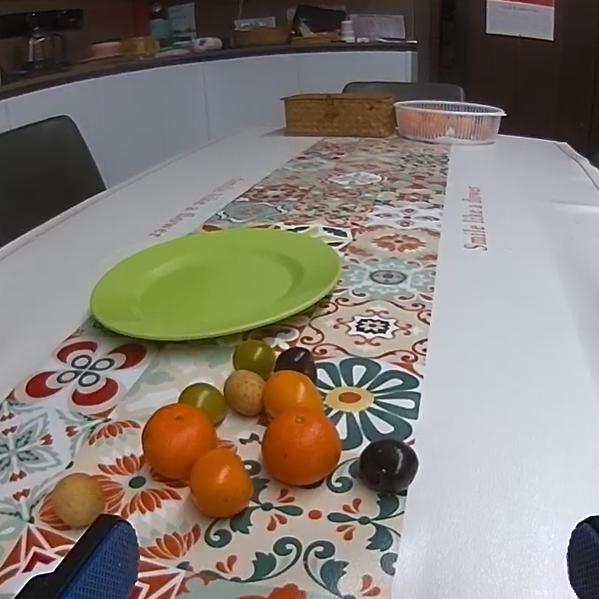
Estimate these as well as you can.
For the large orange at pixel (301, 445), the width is 3.8cm.
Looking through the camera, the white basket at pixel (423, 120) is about 106.8cm away.
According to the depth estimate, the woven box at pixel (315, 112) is 112.0cm from the camera.
